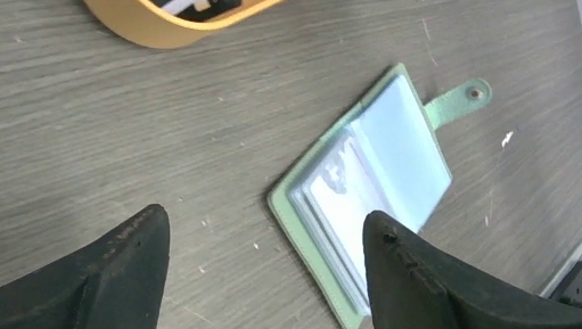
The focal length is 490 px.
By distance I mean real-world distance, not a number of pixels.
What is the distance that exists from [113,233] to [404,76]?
0.920 ft

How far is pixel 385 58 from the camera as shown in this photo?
1.144 ft

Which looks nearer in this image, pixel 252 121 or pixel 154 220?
pixel 154 220

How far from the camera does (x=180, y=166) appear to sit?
0.23 metres

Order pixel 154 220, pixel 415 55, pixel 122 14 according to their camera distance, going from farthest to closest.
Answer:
pixel 415 55 → pixel 122 14 → pixel 154 220

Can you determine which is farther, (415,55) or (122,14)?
(415,55)

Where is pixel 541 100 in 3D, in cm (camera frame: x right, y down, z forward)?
(26.6, -6.8, 52.9)

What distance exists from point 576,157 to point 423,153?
33.5cm

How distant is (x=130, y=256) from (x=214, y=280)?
141 millimetres

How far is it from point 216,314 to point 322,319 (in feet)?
0.24

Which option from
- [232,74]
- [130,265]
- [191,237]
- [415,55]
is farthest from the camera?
[415,55]

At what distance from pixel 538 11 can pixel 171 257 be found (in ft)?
1.65

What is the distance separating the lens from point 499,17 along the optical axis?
1.570 feet

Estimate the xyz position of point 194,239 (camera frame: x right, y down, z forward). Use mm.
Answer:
(-46, 36, 234)

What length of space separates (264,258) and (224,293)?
3.0cm

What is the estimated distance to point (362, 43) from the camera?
33.3cm

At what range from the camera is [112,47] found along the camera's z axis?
0.700 feet

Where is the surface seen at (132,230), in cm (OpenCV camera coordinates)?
(-3.8, 1.6, 11.6)

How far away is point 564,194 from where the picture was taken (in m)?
0.55

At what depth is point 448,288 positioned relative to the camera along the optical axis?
0.273 feet

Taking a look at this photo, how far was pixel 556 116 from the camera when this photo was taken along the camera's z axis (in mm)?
555

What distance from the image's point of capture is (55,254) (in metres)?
0.19

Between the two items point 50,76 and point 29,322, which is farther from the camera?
point 50,76
